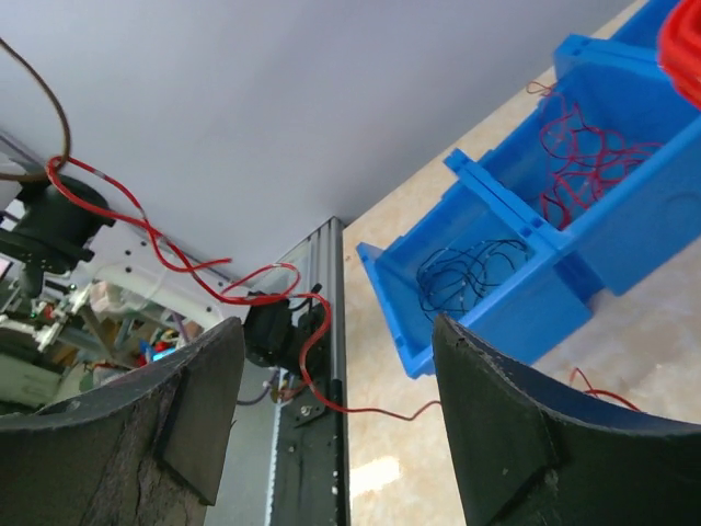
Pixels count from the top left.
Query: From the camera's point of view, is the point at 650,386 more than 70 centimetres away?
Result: No.
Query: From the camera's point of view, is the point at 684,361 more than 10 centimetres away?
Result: Yes.
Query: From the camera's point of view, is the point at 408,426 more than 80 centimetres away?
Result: No.
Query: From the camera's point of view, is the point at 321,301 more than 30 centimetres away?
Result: Yes.
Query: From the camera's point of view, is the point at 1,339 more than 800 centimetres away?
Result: No.
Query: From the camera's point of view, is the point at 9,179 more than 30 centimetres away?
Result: Yes.
